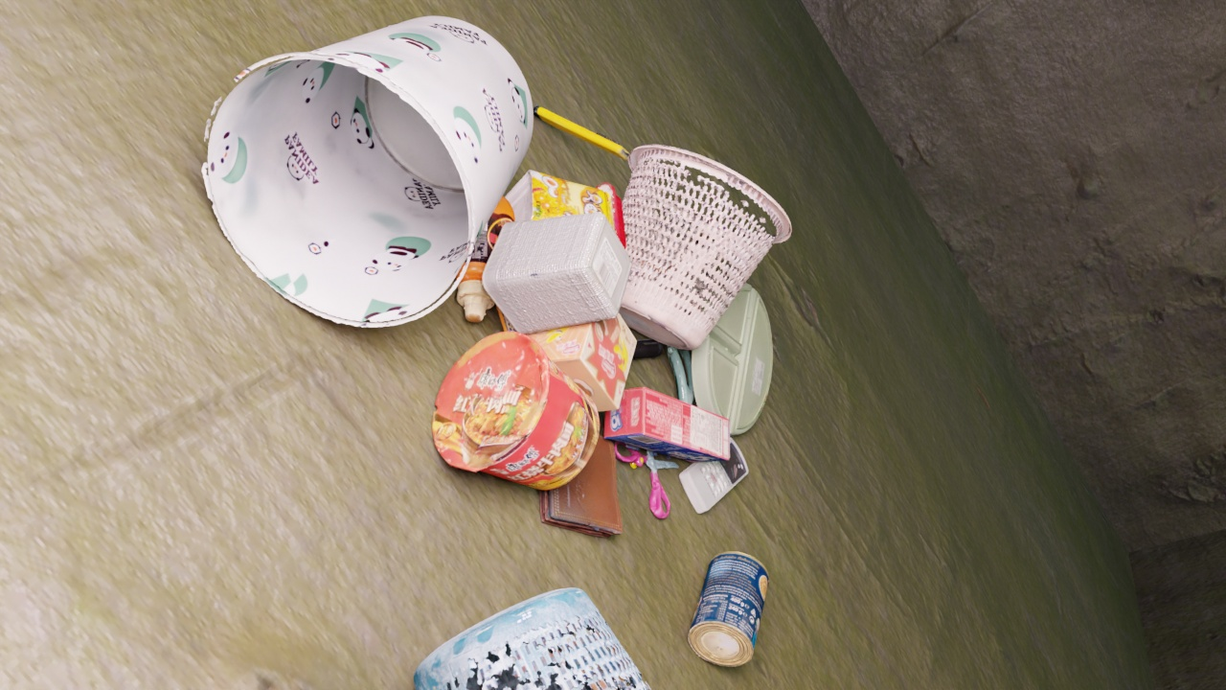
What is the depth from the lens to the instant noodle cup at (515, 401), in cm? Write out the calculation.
Opposite edges: (432, 415), (598, 415)
True size across the line of sight ≈ 15.8 cm
Apparent size = 598 - 432 = 166 px
Focal length ≈ 880 px
Depth = focal length · true size / apparent size = 880 · 15.8 / 166 = 83.8 cm
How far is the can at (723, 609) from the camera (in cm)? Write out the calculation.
Opposite edges: (746, 553), (713, 664)
True size across the line of sight ≈ 13.4 cm
Apparent size = √((746 - 713)² + (664 - 553)²) = 116 px
Depth = focal length · true size / apparent size = 880 · 13.4 / 116 = 101.7 cm
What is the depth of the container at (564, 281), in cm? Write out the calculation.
Opposite edges: (483, 274), (629, 274)
True size across the line of sight ≈ 14.4 cm
Apparent size = 629 - 483 = 146 px
Depth = focal length · true size / apparent size = 880 · 14.4 / 146 = 86.8 cm
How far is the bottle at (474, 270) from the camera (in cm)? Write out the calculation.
Opposite edges: (503, 197), (473, 323)
True size across the line of sight ≈ 13.9 cm
Apparent size = √((503 - 473)² + (323 - 197)²) = 130 px
Depth = focal length · true size / apparent size = 880 · 13.9 / 130 = 94.1 cm
